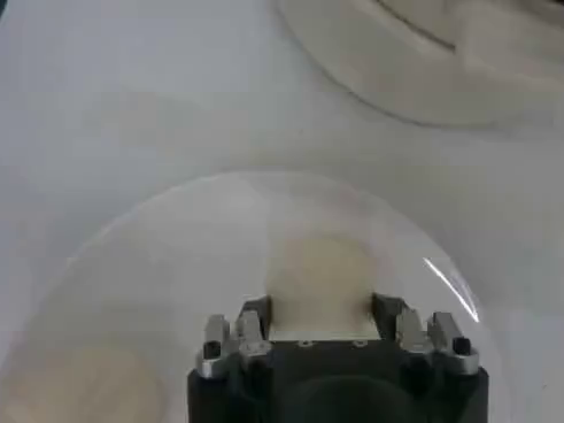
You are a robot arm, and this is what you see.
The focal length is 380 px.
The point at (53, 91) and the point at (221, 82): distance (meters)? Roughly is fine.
~0.11 m
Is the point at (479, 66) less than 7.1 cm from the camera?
no
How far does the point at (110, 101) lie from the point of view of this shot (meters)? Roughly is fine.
~0.26 m
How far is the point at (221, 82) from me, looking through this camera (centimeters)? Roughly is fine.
~28 cm
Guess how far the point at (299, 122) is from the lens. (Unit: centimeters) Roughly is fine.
~28 cm
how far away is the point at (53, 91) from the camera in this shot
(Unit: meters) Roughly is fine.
~0.26 m
